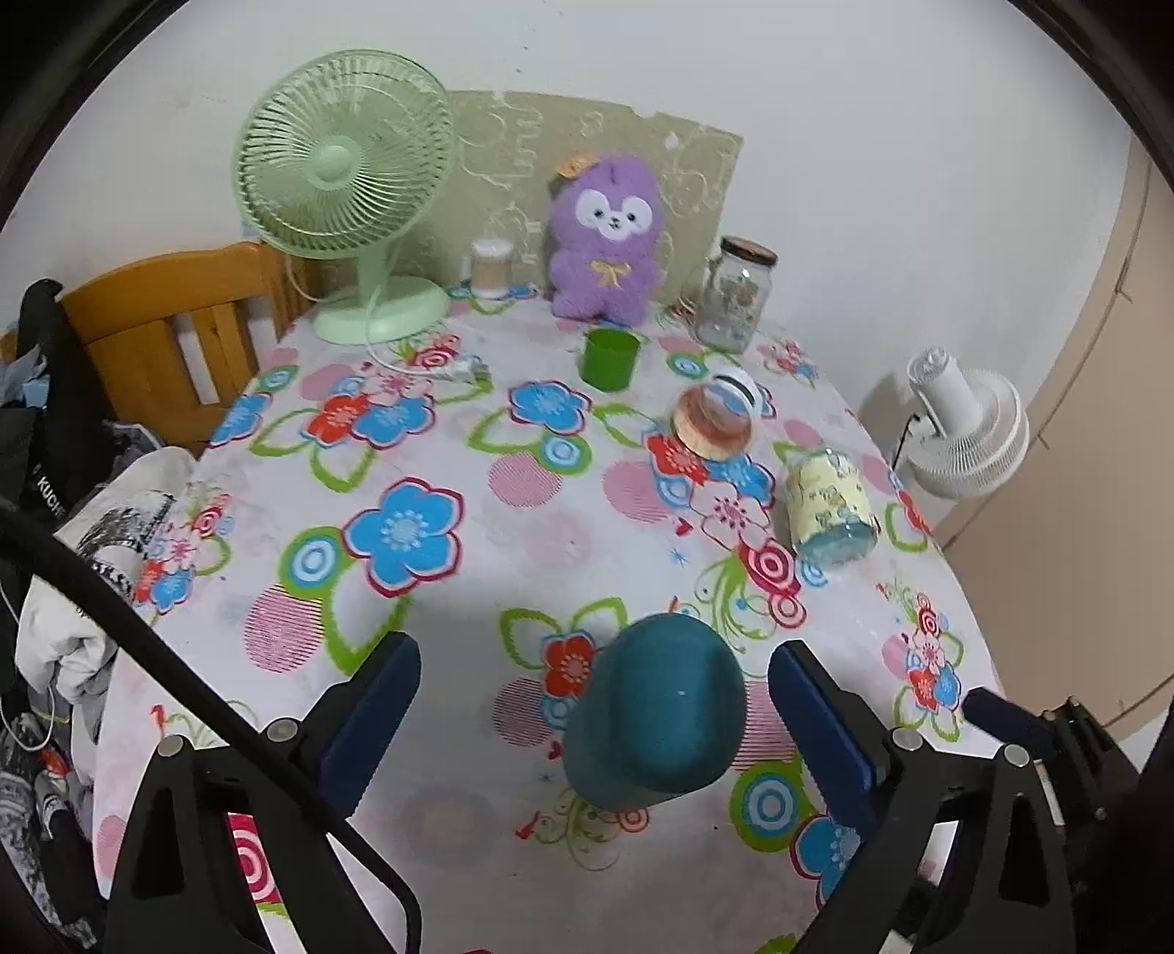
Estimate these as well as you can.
Relative to the dark teal cup at (656, 704), does the purple plush toy belong to the foreground or the background of the shot? -> The background.
If a sonar at the camera pinged, whose echo would come back first, the dark teal cup at (656, 704) or the green desk fan? -> The dark teal cup.
Cutting a taut straight cable from the camera to each object, which object, the green desk fan or the purple plush toy, gets the longer cable? -> The purple plush toy.
Which is horizontally closer to the image's left edge, the green desk fan or the dark teal cup at (656, 704)? -> The green desk fan.
If the column index for the purple plush toy were accidentally copied from the green desk fan, would it be too small or too large, with columns numbered left to right? -> Too small.
